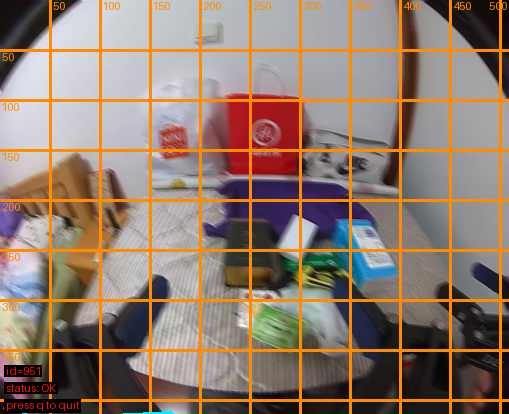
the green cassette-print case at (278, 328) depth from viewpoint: 24 cm
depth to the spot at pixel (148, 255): 38 cm
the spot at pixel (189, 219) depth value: 48 cm
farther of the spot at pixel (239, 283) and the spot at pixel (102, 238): The spot at pixel (102, 238)
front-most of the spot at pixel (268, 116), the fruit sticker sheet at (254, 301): The fruit sticker sheet at (254, 301)
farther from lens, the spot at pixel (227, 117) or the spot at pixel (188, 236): The spot at pixel (227, 117)
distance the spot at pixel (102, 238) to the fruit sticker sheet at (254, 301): 71 cm
